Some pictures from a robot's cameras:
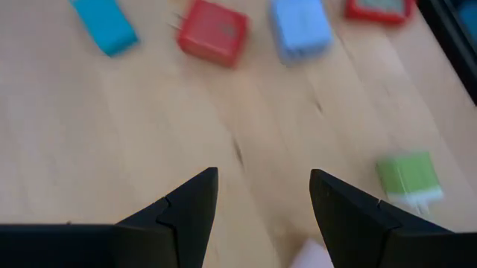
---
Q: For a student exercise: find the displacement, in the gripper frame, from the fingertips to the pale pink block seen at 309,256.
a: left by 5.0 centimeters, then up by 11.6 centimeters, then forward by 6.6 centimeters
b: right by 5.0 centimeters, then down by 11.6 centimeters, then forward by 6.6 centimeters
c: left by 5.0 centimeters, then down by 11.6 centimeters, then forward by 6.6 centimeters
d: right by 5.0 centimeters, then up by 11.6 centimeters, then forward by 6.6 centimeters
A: b: right by 5.0 centimeters, then down by 11.6 centimeters, then forward by 6.6 centimeters
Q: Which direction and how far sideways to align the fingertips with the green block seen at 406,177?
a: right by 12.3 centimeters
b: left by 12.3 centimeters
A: a: right by 12.3 centimeters
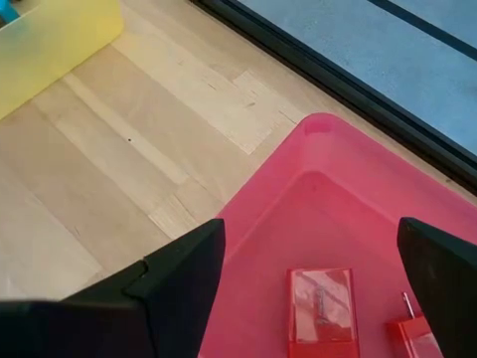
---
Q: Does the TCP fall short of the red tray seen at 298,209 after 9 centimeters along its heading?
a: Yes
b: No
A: a: Yes
